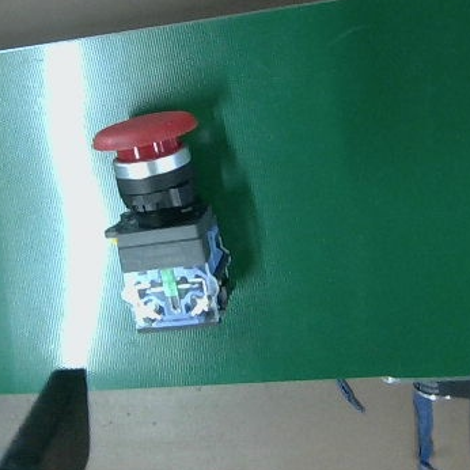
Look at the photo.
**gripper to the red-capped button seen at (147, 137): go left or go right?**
Left.

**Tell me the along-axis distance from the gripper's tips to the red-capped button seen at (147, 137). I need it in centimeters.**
7.5 centimeters from the fingertips.

